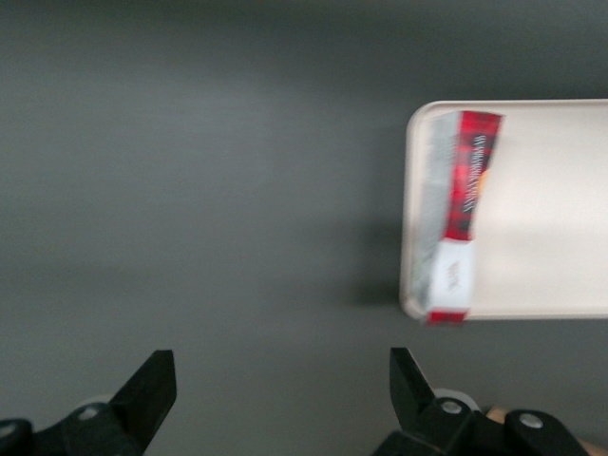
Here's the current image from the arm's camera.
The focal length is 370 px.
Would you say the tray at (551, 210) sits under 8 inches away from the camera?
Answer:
nope
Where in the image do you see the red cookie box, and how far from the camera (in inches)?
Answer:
(460, 214), 14.6 inches
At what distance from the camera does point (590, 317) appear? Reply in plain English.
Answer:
It's roughly 18.7 inches from the lens.
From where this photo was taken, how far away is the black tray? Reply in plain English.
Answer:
I can't find the black tray in this picture.
